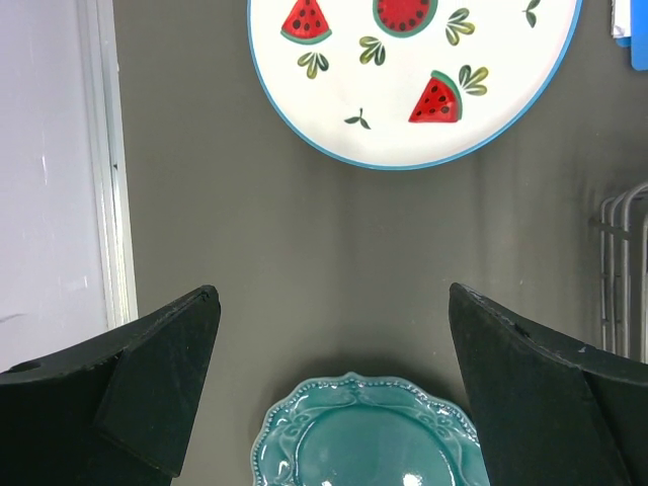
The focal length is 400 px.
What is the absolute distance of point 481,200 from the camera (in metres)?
0.272

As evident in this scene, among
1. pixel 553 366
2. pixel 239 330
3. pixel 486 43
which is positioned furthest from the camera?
pixel 239 330

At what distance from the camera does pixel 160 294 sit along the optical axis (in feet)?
1.161

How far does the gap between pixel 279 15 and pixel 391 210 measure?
157 millimetres

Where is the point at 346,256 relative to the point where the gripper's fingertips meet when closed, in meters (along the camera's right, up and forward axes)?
(0.013, 0.009, 0.154)

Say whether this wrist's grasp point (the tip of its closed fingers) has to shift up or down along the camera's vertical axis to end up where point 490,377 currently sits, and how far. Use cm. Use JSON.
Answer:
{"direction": "down", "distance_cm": 1.8}

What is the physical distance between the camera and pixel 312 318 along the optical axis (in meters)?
0.320

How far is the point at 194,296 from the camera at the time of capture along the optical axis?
0.434 ft

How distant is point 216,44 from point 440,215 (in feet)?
0.699

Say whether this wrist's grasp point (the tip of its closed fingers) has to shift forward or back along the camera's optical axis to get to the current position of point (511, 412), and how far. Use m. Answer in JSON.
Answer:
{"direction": "back", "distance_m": 0.053}

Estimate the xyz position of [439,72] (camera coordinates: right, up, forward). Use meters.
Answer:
(0.073, 0.113, 0.259)

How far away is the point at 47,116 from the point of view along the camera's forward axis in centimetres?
35.4

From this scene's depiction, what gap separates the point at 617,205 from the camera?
0.252 metres

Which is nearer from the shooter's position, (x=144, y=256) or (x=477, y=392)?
(x=477, y=392)

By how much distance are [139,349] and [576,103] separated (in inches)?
10.97

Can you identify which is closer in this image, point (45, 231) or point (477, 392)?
point (477, 392)

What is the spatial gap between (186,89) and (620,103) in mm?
304

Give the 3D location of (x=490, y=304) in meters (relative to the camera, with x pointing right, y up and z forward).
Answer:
(0.049, -0.019, 0.120)

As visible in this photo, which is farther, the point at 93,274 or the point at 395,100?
the point at 93,274

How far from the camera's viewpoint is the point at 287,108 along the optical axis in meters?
0.279

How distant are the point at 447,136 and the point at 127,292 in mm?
308

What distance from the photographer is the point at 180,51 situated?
0.309 metres

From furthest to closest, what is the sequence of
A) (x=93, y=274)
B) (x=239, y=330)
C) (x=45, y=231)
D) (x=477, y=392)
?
1. (x=93, y=274)
2. (x=45, y=231)
3. (x=239, y=330)
4. (x=477, y=392)

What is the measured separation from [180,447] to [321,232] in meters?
0.206

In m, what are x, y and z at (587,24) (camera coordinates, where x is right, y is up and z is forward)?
(0.158, 0.134, 0.239)

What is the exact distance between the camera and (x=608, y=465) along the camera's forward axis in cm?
6.5

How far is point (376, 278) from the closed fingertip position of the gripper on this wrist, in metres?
0.156
